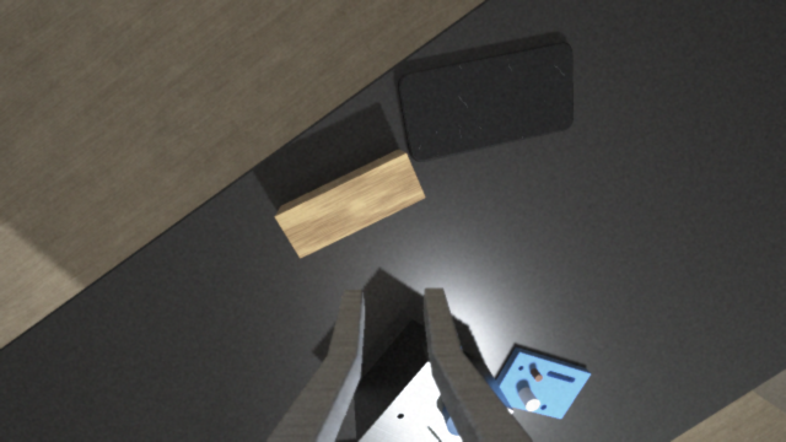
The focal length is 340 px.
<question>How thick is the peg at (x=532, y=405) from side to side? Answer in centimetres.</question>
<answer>1.6</answer>
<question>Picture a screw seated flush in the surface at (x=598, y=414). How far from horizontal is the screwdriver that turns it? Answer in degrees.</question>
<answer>90</answer>
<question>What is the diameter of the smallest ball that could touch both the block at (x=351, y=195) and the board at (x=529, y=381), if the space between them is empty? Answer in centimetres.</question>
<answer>21.2</answer>
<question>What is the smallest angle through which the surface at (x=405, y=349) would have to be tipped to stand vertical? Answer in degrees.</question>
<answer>0</answer>
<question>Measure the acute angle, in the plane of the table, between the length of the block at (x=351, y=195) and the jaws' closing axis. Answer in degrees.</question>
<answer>23</answer>
